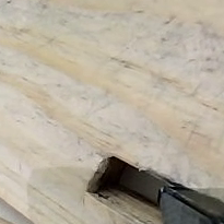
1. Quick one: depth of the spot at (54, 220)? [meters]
0.103m
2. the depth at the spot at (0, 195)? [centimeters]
11.3cm
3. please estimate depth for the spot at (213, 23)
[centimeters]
10.6cm
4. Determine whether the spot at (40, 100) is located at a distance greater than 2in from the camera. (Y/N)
Y
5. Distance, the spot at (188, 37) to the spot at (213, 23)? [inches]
0.3in
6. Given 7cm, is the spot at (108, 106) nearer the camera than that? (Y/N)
N
